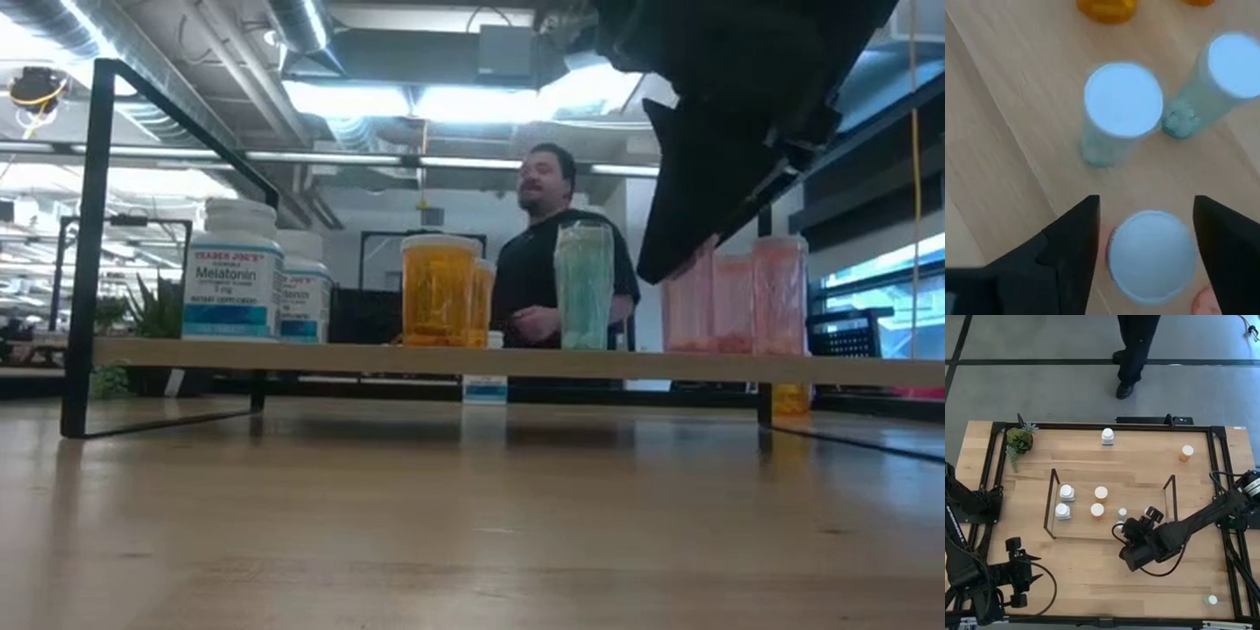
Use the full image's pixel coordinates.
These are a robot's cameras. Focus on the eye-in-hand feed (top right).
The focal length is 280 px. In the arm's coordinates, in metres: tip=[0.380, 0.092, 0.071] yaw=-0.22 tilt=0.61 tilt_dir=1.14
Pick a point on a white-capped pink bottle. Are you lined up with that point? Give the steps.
White-capped pink bottle: at (1150, 256)
Where the gripper would land, going straight down: (1133, 209)
Offset right in the picture ≈ -0.007 m (measured in the arm's xy plane; from this camera angle, the point appears right of the landing spot)
Offset up in the picture ≈ -0.016 m
Picture right, in the arm's axes = (cos(yaw), sin(yaw)) = (cos(-0.22), sin(-0.22)) = (0.976, -0.218)
Picture up, in the arm's axes = (-sin(yaw), cos(yaw)) = (0.218, 0.976)
Move = offset right · picture right + offset up · picture up = -0.007 · (0.976, -0.218) + (-0.016) · (0.218, 0.976) = (-0.010, -0.014) m
New position = tip + move = (0.380, 0.092) + (-0.010, -0.014) = (0.370, 0.078) m
Distance to move = √((-0.010)² + (-0.014)²) = 0.017 m
Lined up (within 0.02 m)? 0.017 < 0.02, so yes
